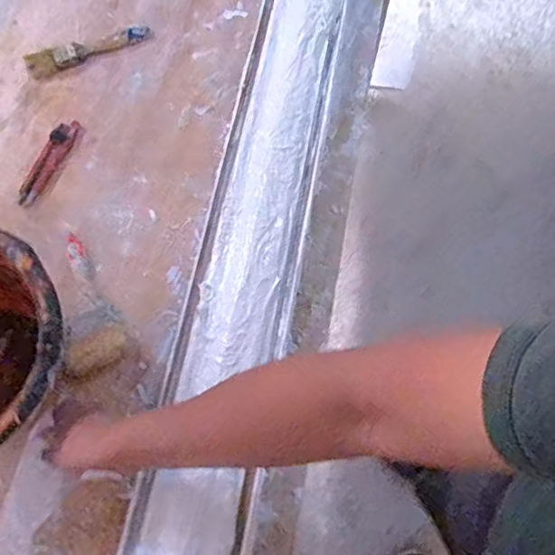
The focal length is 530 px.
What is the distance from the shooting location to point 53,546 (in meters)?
0.575

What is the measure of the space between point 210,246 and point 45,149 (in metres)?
0.308

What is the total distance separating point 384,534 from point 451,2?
182.4cm

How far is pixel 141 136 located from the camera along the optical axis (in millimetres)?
777

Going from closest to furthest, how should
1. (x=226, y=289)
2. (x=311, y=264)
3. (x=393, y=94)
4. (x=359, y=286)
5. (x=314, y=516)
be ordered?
1. (x=226, y=289)
2. (x=311, y=264)
3. (x=314, y=516)
4. (x=359, y=286)
5. (x=393, y=94)

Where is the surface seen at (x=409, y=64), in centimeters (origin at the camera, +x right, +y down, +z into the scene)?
(44.3, -71.3, 176.4)

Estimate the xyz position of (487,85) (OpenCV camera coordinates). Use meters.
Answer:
(0.720, -0.658, 1.804)

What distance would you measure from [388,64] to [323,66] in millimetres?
1092

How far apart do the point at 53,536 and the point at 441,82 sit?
1.722m

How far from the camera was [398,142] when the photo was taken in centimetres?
170.0

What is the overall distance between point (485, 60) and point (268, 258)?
1575 millimetres

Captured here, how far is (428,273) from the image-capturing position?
5.097 ft

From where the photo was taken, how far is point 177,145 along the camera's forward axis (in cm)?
77.5

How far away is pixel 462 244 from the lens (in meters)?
1.599

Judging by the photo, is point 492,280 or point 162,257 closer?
point 162,257

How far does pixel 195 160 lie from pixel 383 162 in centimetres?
102.5

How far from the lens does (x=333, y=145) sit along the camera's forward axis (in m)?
0.760

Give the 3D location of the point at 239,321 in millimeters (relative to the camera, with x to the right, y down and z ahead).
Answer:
(-44, 51, 615)

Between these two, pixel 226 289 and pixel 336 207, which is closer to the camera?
pixel 226 289

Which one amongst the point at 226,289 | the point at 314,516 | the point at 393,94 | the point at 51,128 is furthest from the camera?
the point at 393,94

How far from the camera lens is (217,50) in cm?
83.9

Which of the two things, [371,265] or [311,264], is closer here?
[311,264]

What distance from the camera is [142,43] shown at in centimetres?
84.0
